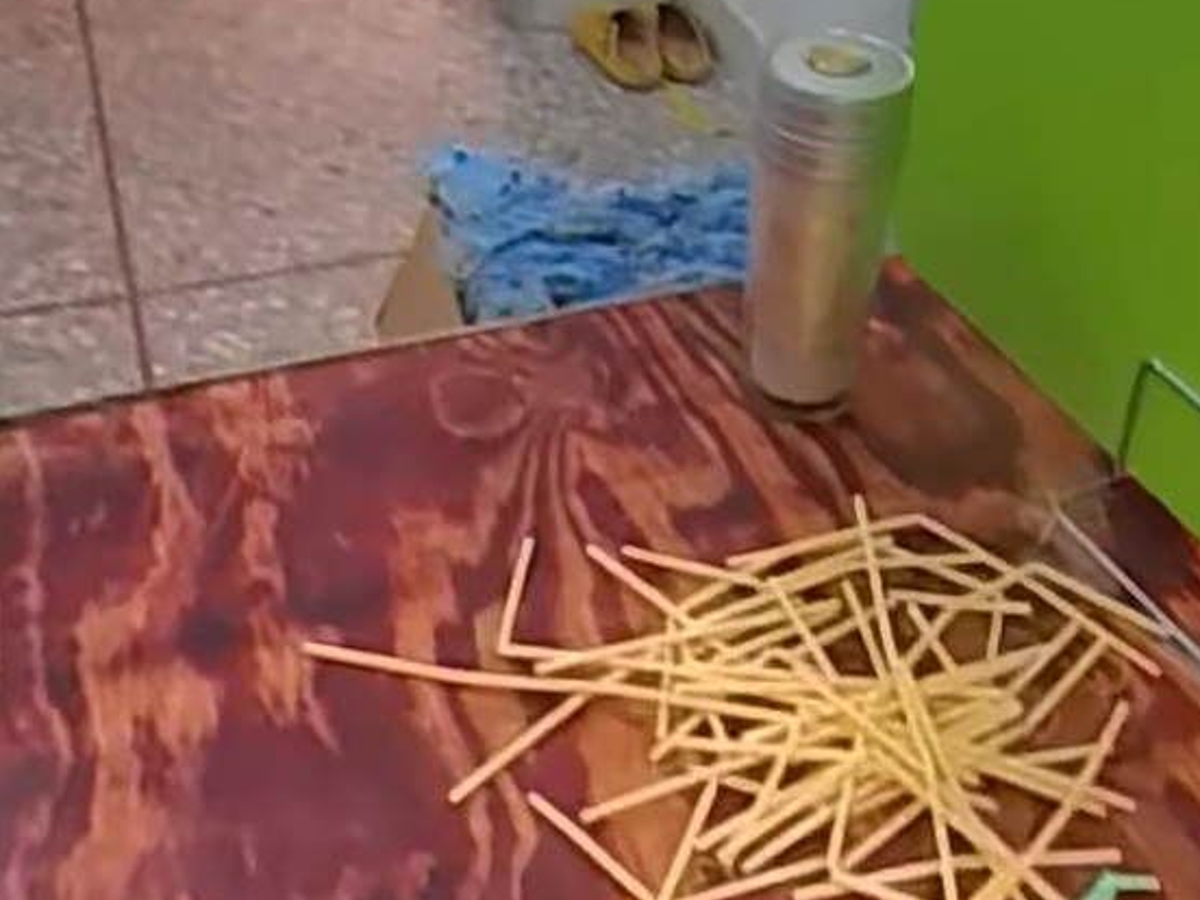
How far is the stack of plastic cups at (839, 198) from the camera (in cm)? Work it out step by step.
Endpoints: (847, 29), (783, 409)
Real size ≈ 18.0 cm
Apparent size = sqrt((847 - 783)^2 + (409 - 29)^2) = 385 px
Focal length ≈ 1520 px
Depth = focal length * real size / apparent size = 1520 * 18.0 / 385 = 71.1 cm
